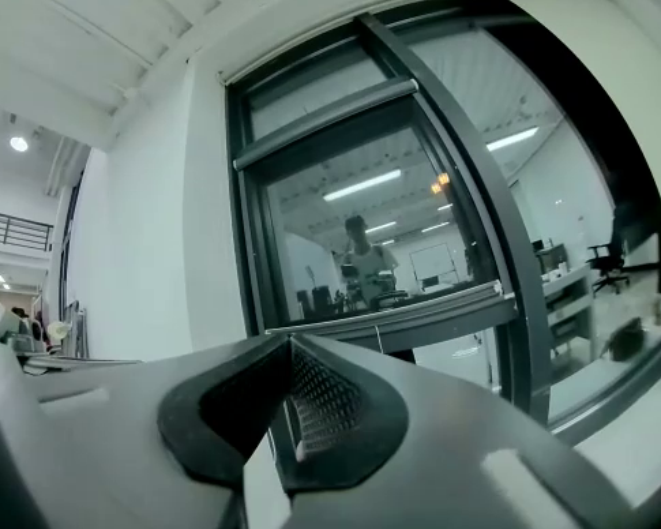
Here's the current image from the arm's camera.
[request] What's the distance from my viewpoint to pixel (398, 378)?
[reply] 75 millimetres
[request] How far is pixel (199, 161) from pixel (464, 259)?
[reply] 956 millimetres
[request] As seen in the photo, which lies farther from the camera: pixel (199, 161) or pixel (191, 364)?
[reply] pixel (199, 161)
[request] distance from pixel (398, 378) to pixel (191, 364)?
[reply] 80 millimetres
[request] Tell me how far into the scene pixel (232, 227) sits, measured from the camera.
[reply] 710 millimetres
[request] Say how far pixel (232, 227) is from pixel (400, 342).
[reply] 690 millimetres
